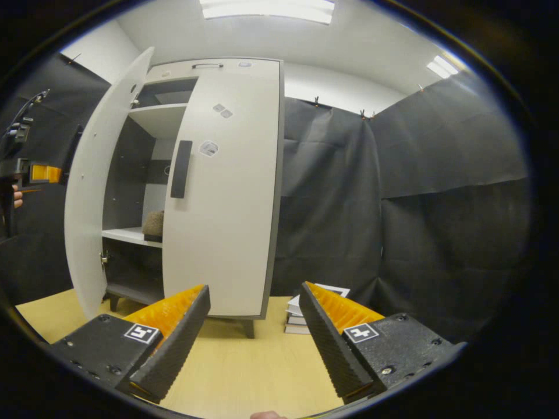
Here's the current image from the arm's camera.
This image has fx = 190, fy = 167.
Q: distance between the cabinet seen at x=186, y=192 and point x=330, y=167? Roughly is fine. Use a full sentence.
Measured in 3D, the distance from the cabinet seen at x=186, y=192 to point x=330, y=167 is 0.88 meters.
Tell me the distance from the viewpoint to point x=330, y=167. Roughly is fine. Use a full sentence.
By my estimate, point x=330, y=167 is 1.06 meters from the camera.
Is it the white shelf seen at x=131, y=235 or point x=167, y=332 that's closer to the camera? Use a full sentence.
Depth-wise, of the white shelf seen at x=131, y=235 and point x=167, y=332, the nearer is point x=167, y=332.
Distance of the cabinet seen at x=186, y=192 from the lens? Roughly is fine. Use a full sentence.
The distance from the camera to the cabinet seen at x=186, y=192 is 0.39 meters.
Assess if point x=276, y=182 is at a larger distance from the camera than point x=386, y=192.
no
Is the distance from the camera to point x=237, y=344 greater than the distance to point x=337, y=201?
no
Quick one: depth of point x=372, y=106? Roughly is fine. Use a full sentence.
Along the camera's viewing axis, point x=372, y=106 is 1.15 meters out.
